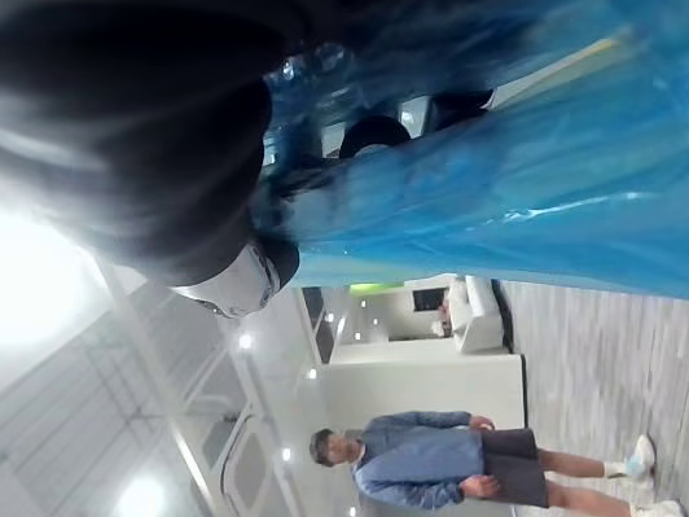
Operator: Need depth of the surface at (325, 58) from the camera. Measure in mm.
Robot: ~74 mm.
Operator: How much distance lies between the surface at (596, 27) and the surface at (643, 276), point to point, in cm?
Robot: ~5.4 cm.
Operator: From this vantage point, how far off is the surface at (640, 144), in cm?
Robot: ~7.6 cm.
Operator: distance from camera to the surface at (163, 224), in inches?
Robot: ~2.5 in.
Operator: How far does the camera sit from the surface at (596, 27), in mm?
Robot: ~78 mm.
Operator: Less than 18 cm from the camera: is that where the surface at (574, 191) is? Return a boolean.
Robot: True
